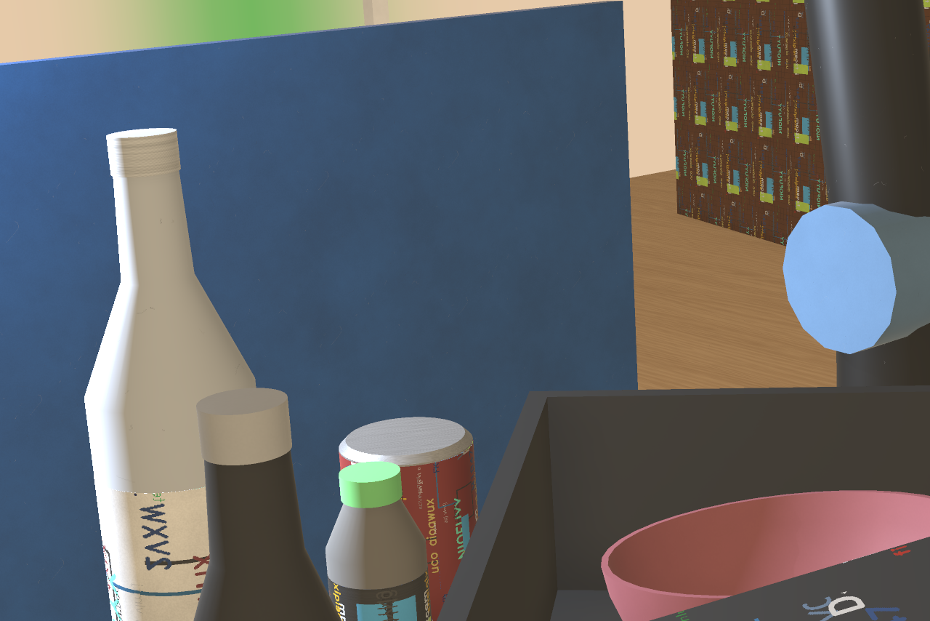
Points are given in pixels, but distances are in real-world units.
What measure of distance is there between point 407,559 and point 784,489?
23.8 centimetres

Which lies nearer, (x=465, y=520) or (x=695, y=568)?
(x=695, y=568)

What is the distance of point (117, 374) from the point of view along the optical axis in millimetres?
668

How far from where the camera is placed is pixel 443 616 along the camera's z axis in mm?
600

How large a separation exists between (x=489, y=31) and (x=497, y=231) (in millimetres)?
162

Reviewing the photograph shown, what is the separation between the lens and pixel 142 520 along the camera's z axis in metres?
0.674

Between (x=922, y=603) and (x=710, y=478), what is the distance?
34.6cm

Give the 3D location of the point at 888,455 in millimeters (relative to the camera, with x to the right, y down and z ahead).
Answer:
(232, 79, 849)

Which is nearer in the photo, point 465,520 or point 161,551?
point 161,551

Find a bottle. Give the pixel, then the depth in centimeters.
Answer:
(376, 550), 74.0 centimeters

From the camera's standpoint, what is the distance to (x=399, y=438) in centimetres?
84.9

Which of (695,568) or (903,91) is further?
(903,91)

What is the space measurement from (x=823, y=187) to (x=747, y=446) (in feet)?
13.594

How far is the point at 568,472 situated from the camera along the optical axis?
0.881m

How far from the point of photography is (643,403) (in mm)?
864

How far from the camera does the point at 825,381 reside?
3.632m

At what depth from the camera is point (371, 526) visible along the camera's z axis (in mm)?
742

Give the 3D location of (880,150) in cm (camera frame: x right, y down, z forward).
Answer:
(23.3, -8.9, 86.8)
